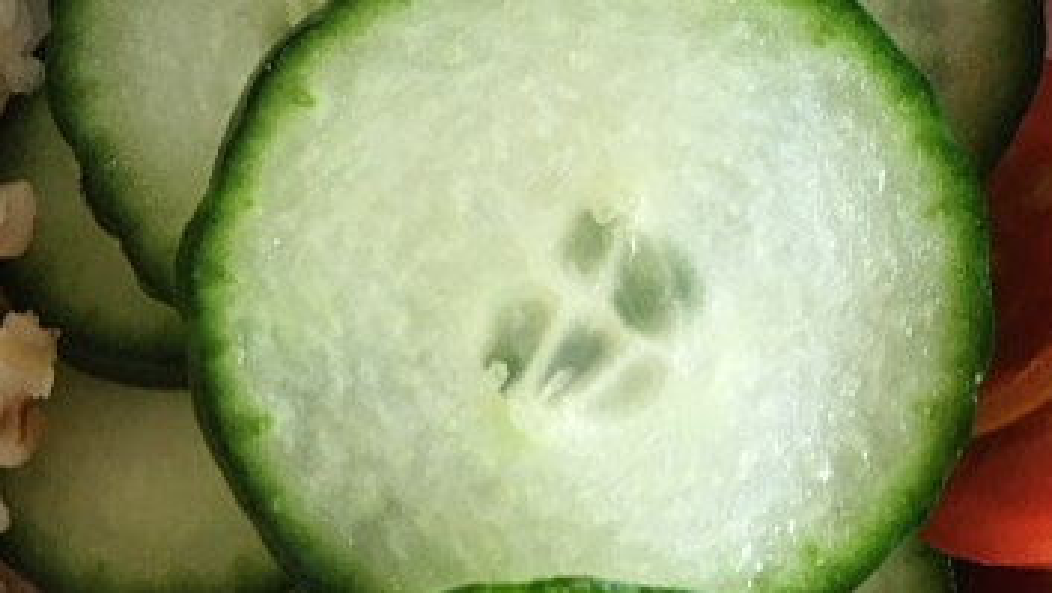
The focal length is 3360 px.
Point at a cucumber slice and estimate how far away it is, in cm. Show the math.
Position in the image: (585, 275)
Edges: (192, 275), (984, 269)
Span in the image = √((984 − 192)² + (275 − 269)²) = 792 px
Physical span ≈ 4.6 cm
Depth = focal length × physical span / span in the image = 3360 × 4.6 / 792 = 19.5 cm
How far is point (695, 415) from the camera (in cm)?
19.5
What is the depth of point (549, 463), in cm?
19.4
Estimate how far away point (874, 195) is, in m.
0.20
